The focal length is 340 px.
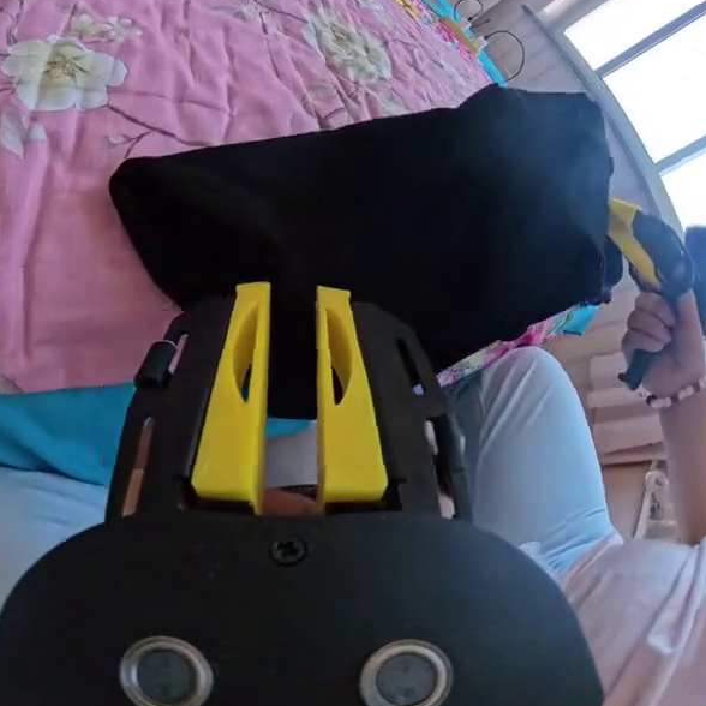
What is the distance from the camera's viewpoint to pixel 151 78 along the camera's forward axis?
17.4 centimetres

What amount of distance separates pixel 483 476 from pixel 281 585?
19.15 inches

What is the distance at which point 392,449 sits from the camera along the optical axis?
0.248ft

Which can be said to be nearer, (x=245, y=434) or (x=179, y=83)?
(x=245, y=434)

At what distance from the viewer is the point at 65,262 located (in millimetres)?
142

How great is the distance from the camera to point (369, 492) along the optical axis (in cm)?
6.8

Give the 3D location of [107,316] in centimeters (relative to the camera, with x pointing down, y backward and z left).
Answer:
(-1.6, -16.1, 14.0)

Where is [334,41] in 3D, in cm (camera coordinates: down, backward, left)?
(-45.3, -35.9, 1.0)

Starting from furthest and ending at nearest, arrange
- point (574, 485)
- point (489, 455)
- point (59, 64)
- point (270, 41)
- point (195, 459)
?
point (489, 455), point (574, 485), point (270, 41), point (59, 64), point (195, 459)

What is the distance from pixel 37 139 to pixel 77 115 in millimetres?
35

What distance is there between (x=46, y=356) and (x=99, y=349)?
3.2 centimetres

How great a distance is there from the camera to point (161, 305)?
18.3 centimetres

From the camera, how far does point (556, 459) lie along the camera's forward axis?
422mm

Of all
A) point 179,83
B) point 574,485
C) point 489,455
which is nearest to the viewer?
point 179,83

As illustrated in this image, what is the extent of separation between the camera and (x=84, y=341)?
0.153 m

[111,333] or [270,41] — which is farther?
[270,41]

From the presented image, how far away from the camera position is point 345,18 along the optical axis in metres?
0.388

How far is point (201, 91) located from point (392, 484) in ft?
1.003

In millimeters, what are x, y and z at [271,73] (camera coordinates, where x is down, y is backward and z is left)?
(-286, -263, 76)

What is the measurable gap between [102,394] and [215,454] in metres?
0.153

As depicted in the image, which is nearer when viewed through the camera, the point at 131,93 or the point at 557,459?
the point at 131,93

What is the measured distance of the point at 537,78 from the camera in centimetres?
137.5

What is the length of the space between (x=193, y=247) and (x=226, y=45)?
25.6 cm
